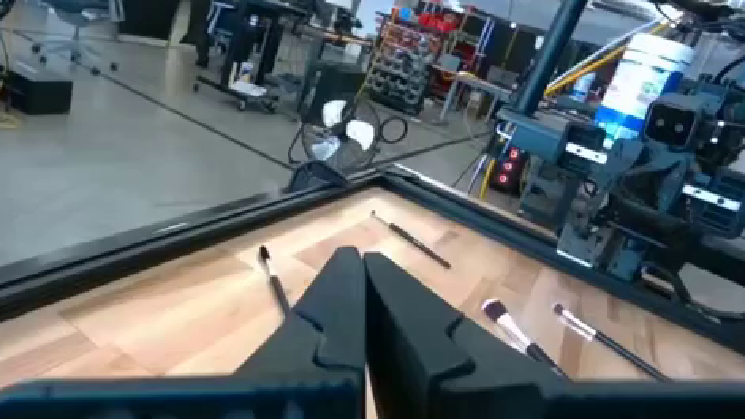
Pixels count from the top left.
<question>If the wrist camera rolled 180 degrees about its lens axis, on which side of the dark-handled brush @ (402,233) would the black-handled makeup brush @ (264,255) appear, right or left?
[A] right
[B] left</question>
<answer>A</answer>
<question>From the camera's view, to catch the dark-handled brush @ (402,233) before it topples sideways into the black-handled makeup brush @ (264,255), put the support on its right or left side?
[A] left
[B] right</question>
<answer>A</answer>
